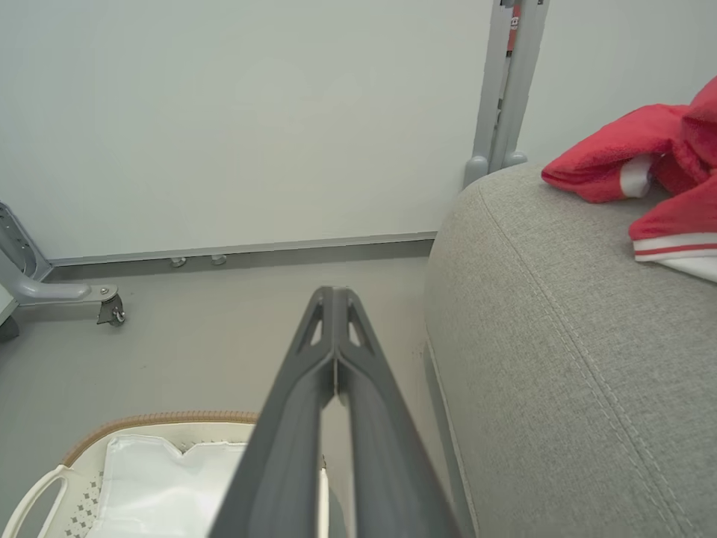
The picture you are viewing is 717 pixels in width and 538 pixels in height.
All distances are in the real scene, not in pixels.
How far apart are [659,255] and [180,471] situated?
1.604 feet

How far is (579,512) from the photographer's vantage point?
20.3 cm

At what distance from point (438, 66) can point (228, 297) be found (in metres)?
0.57

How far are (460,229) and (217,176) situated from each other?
0.47 meters

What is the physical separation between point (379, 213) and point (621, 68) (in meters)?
0.44

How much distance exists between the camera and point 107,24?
19.46 inches

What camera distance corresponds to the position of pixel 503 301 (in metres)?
0.31

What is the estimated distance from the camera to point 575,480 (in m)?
0.21

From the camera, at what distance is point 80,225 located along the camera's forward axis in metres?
0.70

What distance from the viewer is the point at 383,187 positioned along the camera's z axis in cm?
69.7

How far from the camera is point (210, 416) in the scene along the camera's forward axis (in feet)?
1.28

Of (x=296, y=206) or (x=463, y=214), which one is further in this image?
(x=296, y=206)

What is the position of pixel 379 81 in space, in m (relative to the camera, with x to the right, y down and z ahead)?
(0.034, -0.298, 0.581)

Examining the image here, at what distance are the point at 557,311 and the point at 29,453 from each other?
2.412 feet

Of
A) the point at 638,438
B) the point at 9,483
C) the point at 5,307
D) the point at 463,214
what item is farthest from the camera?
the point at 5,307

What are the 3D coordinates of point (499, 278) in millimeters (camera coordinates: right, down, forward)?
(118, 8, 321)

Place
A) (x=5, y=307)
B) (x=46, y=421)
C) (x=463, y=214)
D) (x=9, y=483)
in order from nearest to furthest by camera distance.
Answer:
(x=463, y=214), (x=9, y=483), (x=46, y=421), (x=5, y=307)

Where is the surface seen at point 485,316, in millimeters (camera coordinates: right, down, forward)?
(106, 40, 319)

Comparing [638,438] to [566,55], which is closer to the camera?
[638,438]

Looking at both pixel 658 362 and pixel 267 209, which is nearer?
pixel 658 362

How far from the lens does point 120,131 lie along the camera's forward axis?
593 mm

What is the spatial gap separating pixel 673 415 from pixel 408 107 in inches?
21.34

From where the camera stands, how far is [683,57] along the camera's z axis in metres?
0.58
